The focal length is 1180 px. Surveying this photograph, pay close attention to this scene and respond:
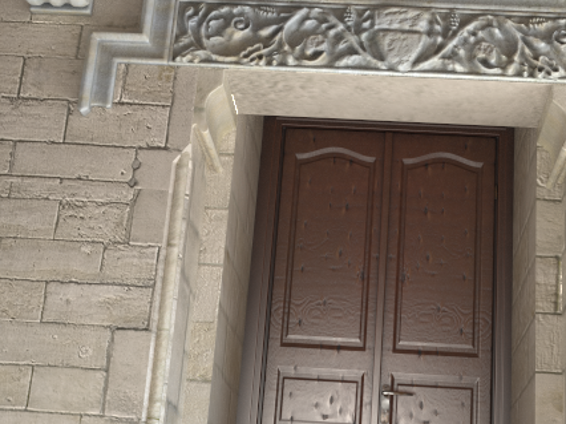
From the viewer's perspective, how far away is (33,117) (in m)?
3.95

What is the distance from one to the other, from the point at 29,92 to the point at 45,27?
246 mm

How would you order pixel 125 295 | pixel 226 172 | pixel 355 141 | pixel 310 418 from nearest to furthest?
1. pixel 125 295
2. pixel 226 172
3. pixel 310 418
4. pixel 355 141

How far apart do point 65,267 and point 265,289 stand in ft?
4.27

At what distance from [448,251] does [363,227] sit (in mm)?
373

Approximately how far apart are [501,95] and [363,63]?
19.3 inches

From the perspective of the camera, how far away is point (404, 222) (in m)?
4.99

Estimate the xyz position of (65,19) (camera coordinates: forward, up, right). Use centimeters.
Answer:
(406, 66, -75)

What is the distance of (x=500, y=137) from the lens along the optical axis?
16.5 ft

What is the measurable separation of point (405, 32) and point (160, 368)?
1.36 meters

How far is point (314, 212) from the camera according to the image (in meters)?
5.03

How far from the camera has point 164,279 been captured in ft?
12.3

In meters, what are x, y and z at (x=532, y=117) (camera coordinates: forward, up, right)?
(4.14, 0.33, 0.88)

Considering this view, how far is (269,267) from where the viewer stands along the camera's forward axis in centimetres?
494

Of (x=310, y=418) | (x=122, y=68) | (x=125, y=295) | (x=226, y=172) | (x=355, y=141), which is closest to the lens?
(x=125, y=295)

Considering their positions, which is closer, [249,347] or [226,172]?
[226,172]

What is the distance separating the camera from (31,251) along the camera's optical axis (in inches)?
150

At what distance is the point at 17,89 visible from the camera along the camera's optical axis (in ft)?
13.1

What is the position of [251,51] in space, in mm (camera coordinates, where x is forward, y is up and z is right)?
(3944, 541, -104)

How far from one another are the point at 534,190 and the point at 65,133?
1657 millimetres

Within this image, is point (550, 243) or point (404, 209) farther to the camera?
point (404, 209)

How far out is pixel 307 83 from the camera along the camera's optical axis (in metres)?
4.01

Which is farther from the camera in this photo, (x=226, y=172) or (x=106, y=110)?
(x=226, y=172)
